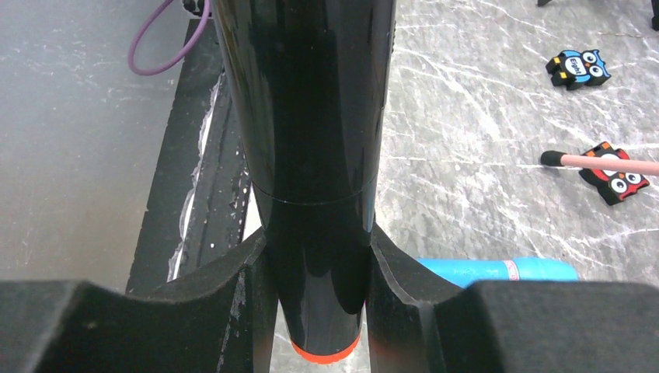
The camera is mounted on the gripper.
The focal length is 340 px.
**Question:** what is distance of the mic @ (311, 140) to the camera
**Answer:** 78 mm.

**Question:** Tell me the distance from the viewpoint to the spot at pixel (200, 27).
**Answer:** 481 mm.

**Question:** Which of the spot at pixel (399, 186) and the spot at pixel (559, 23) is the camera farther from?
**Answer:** The spot at pixel (559, 23).

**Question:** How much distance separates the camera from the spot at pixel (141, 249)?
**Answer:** 381 mm.

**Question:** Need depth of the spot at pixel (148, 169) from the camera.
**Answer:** 415 mm.

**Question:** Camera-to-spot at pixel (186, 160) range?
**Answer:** 419 mm.

